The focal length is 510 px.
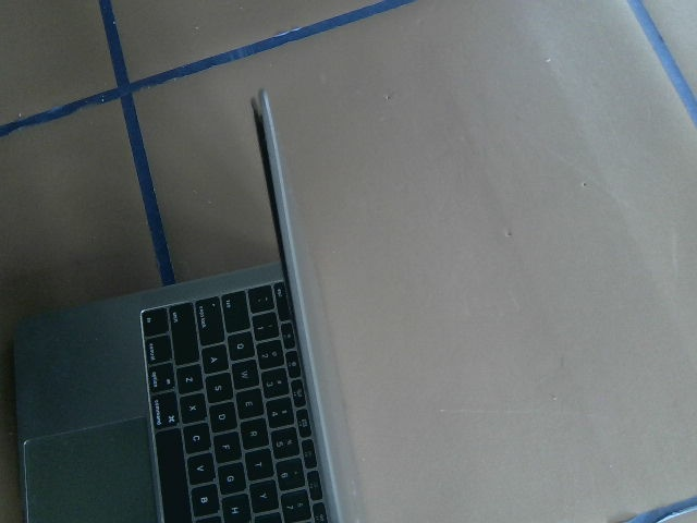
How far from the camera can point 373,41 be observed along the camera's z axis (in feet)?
1.297

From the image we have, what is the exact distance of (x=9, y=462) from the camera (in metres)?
0.343

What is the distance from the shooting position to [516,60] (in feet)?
1.254

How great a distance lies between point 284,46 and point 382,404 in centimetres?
28.3

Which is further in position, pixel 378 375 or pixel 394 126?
pixel 394 126

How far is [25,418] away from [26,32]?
315 mm

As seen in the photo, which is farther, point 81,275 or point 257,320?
point 81,275

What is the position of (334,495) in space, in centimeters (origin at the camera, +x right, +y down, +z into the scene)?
(-0.3, 5.5, 12.1)

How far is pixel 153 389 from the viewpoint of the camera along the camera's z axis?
340 millimetres

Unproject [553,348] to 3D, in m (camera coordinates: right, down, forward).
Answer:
(0.134, 0.055, 0.332)

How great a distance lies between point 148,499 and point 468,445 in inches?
8.19

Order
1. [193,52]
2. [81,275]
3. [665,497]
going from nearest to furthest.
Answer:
1. [665,497]
2. [81,275]
3. [193,52]

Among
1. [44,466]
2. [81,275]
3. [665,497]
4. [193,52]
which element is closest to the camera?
[665,497]

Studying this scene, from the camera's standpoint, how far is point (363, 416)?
332 mm

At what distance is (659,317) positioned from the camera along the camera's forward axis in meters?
0.331

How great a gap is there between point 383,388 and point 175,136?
0.244 m

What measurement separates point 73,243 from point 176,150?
0.337ft

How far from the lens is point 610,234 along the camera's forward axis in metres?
0.346

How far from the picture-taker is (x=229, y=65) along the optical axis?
40.0 centimetres

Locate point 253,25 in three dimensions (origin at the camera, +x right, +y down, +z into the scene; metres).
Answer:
(-0.077, -0.192, 0.407)

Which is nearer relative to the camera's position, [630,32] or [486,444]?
[486,444]

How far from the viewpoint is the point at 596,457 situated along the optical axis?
31.5cm

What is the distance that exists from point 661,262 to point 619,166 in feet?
0.238
